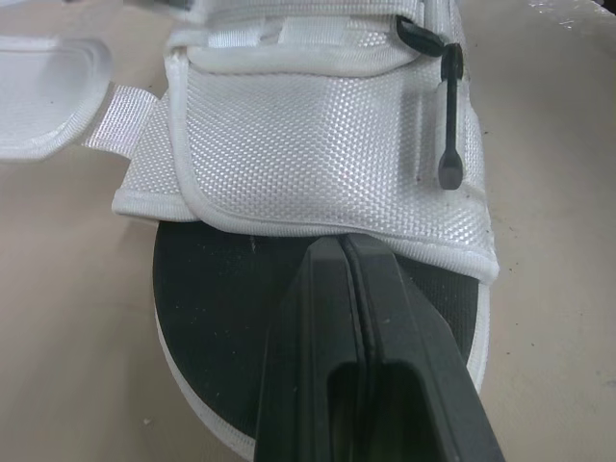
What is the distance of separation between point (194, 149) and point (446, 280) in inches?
3.13

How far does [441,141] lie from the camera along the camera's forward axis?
99 millimetres

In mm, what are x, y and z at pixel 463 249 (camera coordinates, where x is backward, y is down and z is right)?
(-93, 4, 38)

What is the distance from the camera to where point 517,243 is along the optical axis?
0.461 feet

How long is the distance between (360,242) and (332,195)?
0.058ft

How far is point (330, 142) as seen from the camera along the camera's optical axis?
3.99 inches

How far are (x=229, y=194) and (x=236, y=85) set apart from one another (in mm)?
42

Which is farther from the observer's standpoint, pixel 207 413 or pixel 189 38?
pixel 189 38

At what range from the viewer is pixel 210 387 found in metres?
0.090

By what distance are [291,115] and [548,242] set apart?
106mm

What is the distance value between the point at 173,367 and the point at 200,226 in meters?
0.039

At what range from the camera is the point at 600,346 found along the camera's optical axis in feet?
0.379

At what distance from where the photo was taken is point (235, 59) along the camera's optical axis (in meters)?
0.121

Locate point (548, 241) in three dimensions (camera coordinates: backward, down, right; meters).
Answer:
(-0.140, 0.004, 0.089)

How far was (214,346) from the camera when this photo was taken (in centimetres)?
9.5

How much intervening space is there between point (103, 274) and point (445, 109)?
130 mm

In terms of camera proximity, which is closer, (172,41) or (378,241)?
(378,241)

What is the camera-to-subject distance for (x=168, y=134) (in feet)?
0.396

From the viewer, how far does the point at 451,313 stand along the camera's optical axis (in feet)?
0.306

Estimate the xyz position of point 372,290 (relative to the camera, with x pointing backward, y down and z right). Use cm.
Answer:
(-6.5, 1.0, 1.1)

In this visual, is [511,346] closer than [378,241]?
No
